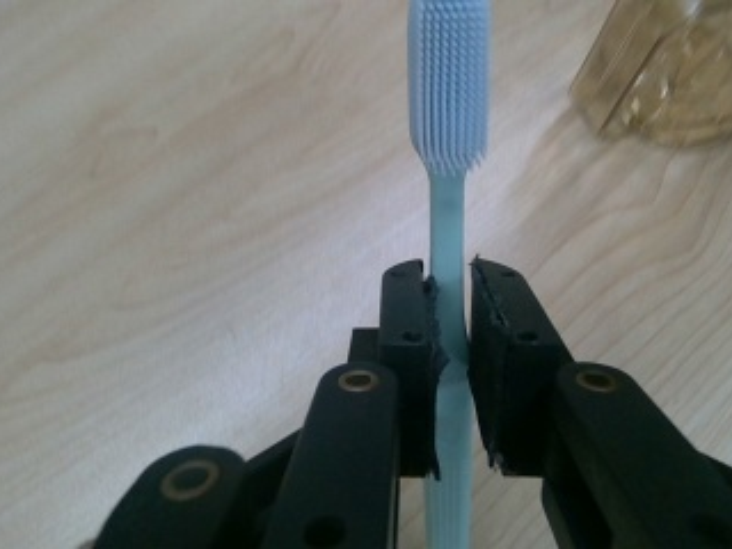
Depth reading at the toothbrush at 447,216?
Roughly 94 millimeters from the viewpoint.
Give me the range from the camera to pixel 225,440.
I'd say 185 millimeters.
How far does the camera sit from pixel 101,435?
187 millimeters from the camera.
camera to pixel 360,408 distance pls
Roughly 67 millimeters.
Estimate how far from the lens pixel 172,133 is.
It's 215 millimeters away.
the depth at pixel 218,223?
Looks like 206 millimeters.
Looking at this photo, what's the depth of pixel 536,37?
The depth is 222 millimeters.
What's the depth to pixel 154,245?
It's about 204 millimeters away.
